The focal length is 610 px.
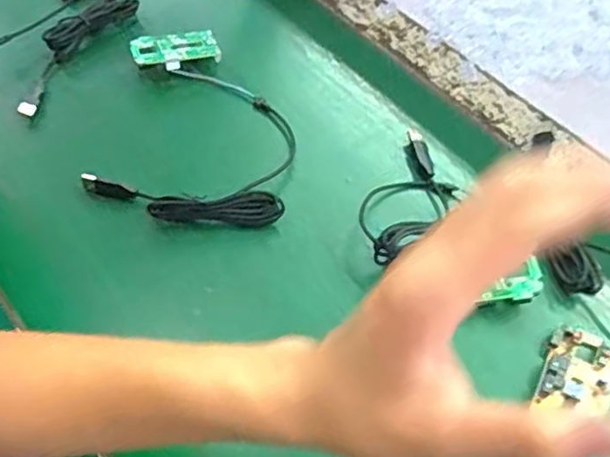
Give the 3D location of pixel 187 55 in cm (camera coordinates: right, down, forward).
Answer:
(-11.2, -15.8, 58.6)

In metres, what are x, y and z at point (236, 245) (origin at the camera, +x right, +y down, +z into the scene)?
(-0.058, 0.015, 0.495)

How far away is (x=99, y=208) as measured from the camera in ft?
1.637

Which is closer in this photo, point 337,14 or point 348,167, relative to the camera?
point 348,167

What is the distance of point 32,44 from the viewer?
0.600 meters

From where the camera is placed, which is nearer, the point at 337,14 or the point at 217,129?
the point at 217,129

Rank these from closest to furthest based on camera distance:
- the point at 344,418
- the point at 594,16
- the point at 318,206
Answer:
the point at 344,418 < the point at 318,206 < the point at 594,16

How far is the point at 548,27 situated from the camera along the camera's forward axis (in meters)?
0.634

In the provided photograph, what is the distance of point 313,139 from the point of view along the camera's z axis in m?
0.556

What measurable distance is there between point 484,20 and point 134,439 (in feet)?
1.721

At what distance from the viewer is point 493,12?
25.40 inches

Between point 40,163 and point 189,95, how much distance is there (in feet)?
0.487

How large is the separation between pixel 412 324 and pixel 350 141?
0.346 metres

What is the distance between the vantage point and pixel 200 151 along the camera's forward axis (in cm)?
55.6

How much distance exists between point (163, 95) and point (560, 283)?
0.374 metres

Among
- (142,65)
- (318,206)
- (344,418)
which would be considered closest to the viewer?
(344,418)

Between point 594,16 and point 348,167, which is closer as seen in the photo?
point 348,167

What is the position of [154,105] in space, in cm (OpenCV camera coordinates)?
(-14.1, -11.2, 57.4)

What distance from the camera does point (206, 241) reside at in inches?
19.39

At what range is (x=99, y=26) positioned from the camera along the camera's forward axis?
0.618m

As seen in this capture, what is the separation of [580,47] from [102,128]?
17.79 inches

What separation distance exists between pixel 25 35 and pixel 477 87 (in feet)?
1.421

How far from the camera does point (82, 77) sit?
594mm
